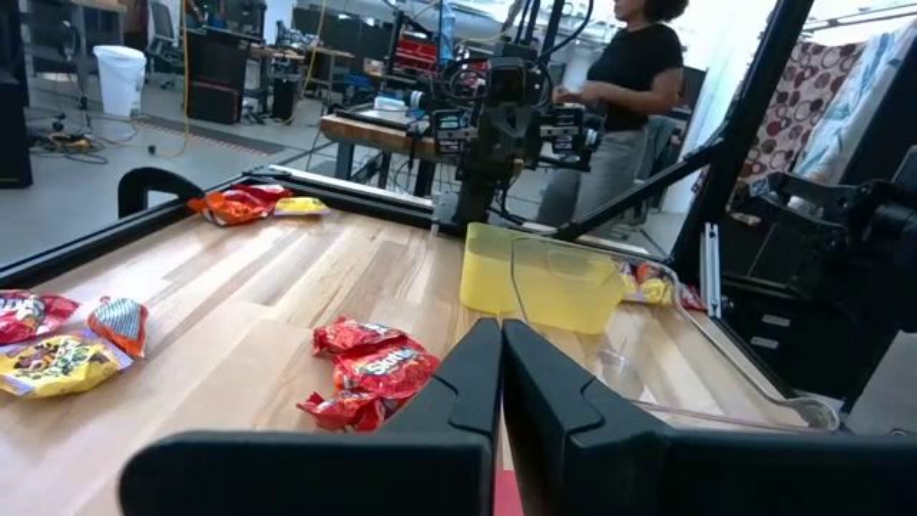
[request] Seen from the wrist camera, if the gripper carried a box over to the yellow packet located at (59, 366), which way would the gripper move, right or left?
A: left
B: right
[reply] A
[request] Pulling the yellow packet located at (59, 366) toward the side edge of the photo it's farthest from: right or left?
A: left
B: right
[reply] B
[request] If the gripper shifted slightly left, as seen from its camera, would its distance to the red candy packet located at (33, 314) become larger or smaller?
A: smaller
B: larger
[reply] A
